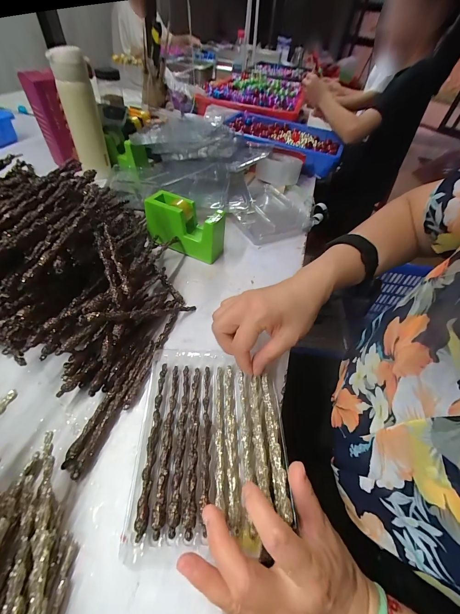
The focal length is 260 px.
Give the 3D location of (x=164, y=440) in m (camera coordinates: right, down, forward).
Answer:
(-0.065, 0.131, 0.258)

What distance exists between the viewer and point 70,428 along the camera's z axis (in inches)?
10.53

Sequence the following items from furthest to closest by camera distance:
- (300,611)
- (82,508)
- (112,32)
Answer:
(112,32) > (82,508) > (300,611)

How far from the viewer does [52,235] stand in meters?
0.285

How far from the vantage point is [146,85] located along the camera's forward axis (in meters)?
0.779

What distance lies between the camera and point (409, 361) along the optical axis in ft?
0.683

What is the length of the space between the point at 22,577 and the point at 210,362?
0.717ft

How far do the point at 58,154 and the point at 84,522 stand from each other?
696 millimetres

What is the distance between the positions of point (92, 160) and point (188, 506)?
26.55 inches

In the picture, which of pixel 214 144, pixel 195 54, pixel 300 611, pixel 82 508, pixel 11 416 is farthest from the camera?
pixel 195 54

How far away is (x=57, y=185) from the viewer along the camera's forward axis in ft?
1.042

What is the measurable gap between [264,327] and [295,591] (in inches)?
7.77

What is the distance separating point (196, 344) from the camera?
34.1 centimetres

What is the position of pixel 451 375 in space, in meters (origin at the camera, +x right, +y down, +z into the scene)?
(0.154, 0.048, 0.183)

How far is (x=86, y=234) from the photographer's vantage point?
0.329m

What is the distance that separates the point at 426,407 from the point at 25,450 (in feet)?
1.140

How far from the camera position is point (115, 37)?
1.609m

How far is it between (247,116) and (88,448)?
962mm

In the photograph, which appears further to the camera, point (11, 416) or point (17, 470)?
point (11, 416)

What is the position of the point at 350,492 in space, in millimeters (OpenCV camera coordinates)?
(120, 185, 263)

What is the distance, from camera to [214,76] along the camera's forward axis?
125.5 cm

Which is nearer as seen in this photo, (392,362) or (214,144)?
(392,362)
